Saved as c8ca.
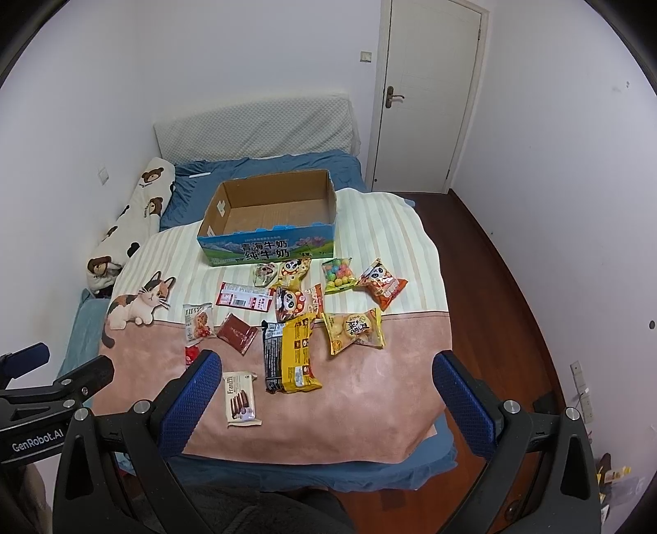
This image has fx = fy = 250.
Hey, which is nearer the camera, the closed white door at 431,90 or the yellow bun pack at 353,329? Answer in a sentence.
I'd say the yellow bun pack.

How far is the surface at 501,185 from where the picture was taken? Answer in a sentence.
It's roughly 143.1 cm from the lens.

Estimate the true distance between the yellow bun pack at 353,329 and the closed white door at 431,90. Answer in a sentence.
I get 186.3 cm.

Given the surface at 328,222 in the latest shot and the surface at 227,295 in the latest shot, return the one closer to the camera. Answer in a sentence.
The surface at 227,295 in the latest shot is nearer the lens.

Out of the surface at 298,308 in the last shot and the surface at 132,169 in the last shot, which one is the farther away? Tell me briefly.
The surface at 132,169 in the last shot, I'd say.

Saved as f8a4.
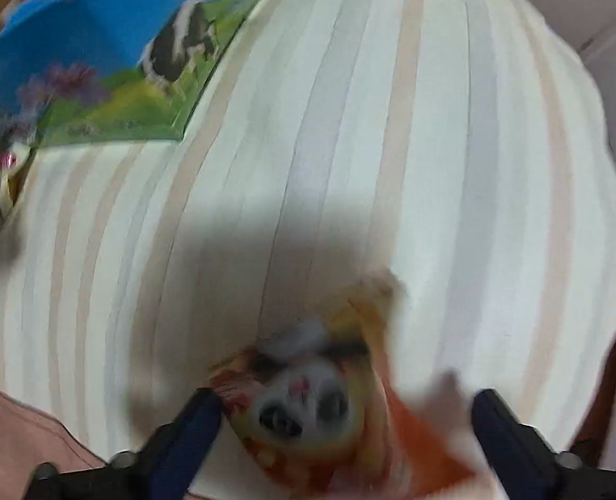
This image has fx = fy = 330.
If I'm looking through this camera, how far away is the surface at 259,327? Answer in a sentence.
The surface at 259,327 sits about 14.5 cm away.

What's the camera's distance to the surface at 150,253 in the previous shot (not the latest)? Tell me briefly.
Depth: 62.7 cm.

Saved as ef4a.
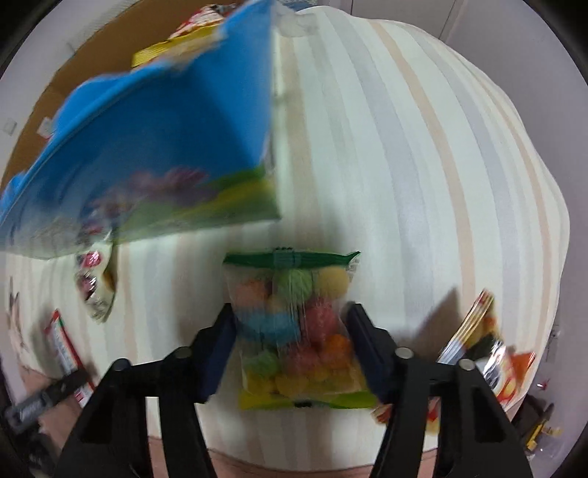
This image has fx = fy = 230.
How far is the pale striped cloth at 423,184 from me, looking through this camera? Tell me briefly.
13.4 cm from the camera.

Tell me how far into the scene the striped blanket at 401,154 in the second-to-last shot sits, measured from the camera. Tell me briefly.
Roughly 15.9 cm from the viewpoint.

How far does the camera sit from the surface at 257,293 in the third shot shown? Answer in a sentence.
I'd estimate 10.6 cm.

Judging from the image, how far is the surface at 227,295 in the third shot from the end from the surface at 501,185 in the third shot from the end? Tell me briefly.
Roughly 188.0 cm in a straight line.

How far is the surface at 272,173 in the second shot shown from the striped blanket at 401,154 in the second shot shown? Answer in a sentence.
That's roughly 6.6 cm.

